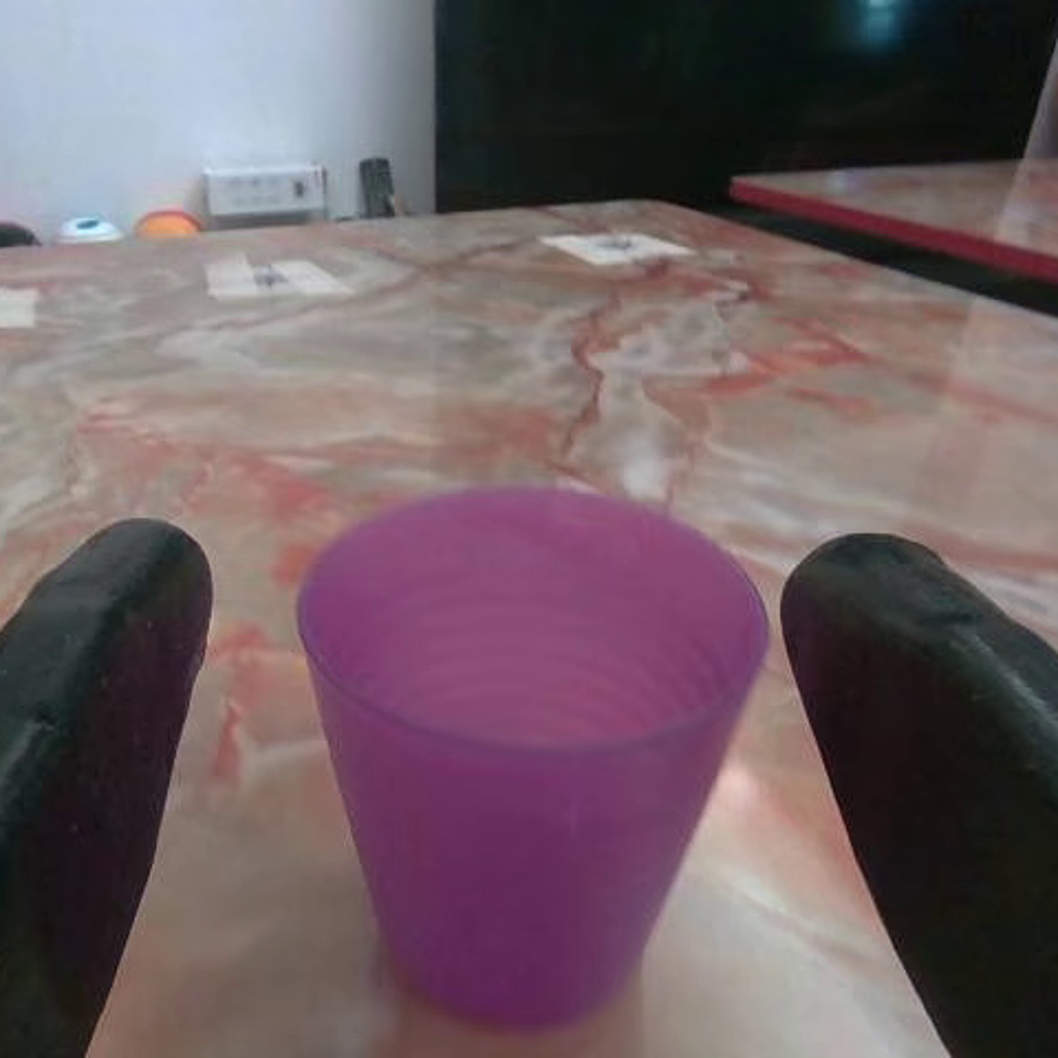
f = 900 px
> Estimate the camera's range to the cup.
about 11.7 cm
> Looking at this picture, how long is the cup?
about 9.5 cm
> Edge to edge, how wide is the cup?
about 6.4 cm
